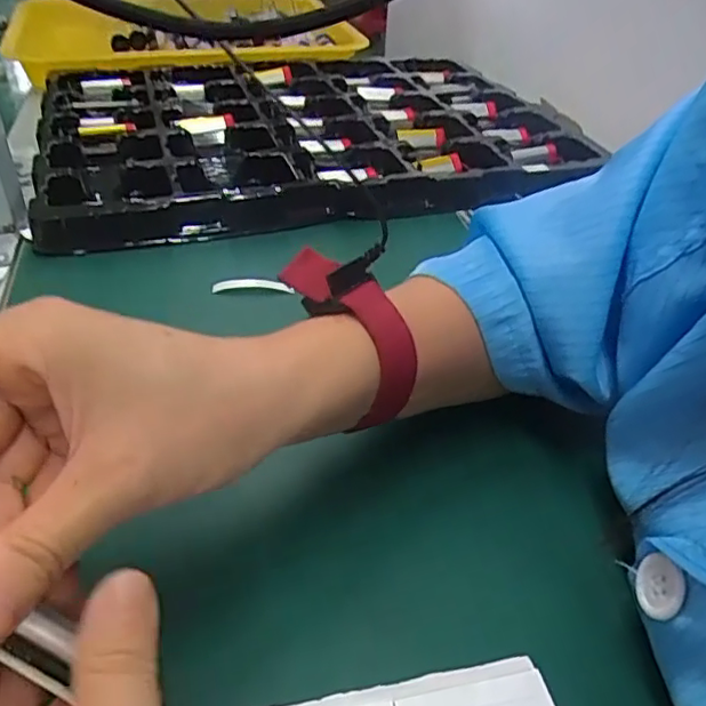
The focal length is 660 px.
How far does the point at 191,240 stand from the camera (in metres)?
0.437

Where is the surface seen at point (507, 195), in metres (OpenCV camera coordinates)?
(0.118, -0.119, 0.499)

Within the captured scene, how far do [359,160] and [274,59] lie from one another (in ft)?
0.841

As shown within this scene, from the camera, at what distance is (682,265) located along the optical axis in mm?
244

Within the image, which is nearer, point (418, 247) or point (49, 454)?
point (49, 454)

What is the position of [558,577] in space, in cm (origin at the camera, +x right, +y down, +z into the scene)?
(7.8, 8.5, 25.0)

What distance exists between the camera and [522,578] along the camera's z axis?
0.822 ft

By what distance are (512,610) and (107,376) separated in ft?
0.537

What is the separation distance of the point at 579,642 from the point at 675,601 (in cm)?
4.5

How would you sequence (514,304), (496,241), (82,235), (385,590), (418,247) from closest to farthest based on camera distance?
(385,590) → (514,304) → (496,241) → (82,235) → (418,247)

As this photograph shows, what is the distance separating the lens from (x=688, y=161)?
9.53 inches

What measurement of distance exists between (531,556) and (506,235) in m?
0.140

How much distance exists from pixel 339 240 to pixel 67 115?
27.2 centimetres

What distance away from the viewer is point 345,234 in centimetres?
46.4

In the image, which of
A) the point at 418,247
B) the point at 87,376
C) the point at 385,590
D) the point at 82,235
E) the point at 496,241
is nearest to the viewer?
the point at 87,376

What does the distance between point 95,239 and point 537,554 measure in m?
0.319

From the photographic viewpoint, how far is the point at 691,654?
0.192 m

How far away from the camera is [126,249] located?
0.421 m

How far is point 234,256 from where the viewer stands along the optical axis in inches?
17.48

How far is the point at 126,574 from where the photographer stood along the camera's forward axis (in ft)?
0.554

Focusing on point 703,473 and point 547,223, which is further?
point 547,223

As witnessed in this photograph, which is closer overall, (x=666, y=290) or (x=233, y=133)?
(x=666, y=290)

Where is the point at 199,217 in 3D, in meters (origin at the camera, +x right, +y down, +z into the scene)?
(-0.101, -0.089, 0.433)
